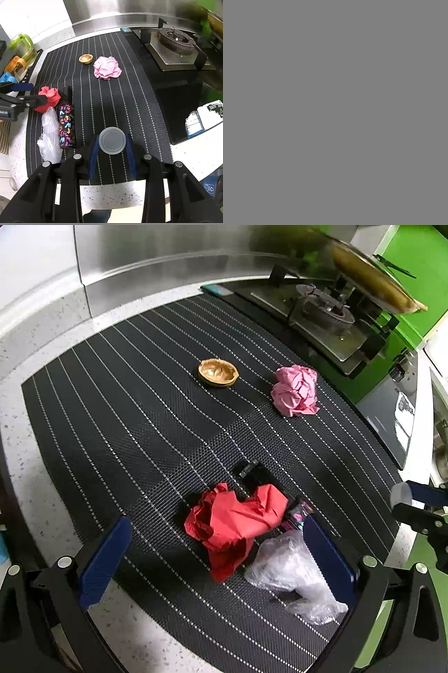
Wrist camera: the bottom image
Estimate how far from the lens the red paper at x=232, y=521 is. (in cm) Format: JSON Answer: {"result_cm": 11.0}
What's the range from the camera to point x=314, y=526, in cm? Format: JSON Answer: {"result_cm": 9.5}
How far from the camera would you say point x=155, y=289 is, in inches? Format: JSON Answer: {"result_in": 9.9}
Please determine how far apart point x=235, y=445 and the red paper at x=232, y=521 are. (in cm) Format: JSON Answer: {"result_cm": 7.9}
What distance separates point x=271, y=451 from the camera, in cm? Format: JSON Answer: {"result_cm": 18.1}
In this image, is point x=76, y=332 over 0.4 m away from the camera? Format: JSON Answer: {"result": false}
